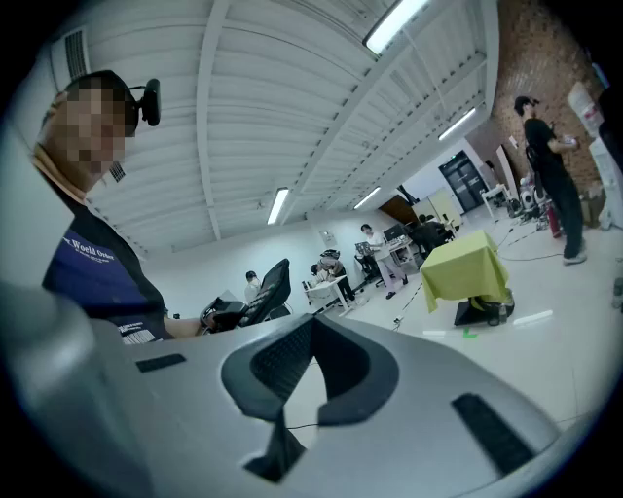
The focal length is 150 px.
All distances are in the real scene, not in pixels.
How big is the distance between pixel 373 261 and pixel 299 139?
3077mm

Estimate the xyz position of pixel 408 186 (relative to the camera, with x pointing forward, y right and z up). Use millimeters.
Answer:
(6721, 5073, 3198)

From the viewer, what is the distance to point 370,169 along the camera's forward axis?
3.576 meters

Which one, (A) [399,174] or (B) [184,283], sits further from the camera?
(A) [399,174]

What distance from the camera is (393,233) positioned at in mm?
4163

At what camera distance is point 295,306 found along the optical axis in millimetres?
3478

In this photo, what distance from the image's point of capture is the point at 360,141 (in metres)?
2.374

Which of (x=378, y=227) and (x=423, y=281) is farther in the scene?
(x=378, y=227)

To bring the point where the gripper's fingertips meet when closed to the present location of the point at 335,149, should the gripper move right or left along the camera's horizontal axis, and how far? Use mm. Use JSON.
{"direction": "right", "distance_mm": 409}

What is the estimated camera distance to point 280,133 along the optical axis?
1.662m

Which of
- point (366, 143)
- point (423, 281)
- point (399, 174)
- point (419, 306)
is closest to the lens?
point (423, 281)

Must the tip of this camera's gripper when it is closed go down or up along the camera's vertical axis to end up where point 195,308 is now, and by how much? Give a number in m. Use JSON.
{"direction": "down", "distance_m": 1.313}

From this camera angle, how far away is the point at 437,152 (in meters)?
3.032

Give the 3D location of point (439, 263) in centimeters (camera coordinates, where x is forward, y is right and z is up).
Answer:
(97.9, 103.1, -13.9)

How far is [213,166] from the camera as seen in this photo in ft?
5.398

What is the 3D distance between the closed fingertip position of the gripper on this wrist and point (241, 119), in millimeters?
2022

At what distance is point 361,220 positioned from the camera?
5.670 metres

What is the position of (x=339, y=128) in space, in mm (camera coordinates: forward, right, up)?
(1721, 364, 1646)

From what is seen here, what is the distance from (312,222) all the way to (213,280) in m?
3.181

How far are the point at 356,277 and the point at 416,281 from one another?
2007 millimetres

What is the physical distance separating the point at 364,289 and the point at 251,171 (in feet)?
13.044

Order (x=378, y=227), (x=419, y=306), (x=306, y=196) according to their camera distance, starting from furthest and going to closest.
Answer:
(x=378, y=227)
(x=306, y=196)
(x=419, y=306)

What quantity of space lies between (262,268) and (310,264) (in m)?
1.301

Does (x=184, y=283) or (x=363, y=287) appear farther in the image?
(x=363, y=287)

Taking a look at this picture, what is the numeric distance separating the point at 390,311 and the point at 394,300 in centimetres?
42.1

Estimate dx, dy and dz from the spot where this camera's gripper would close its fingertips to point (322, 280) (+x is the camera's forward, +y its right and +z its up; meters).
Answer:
(3.595, 0.250, -0.836)

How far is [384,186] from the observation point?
15.403 feet
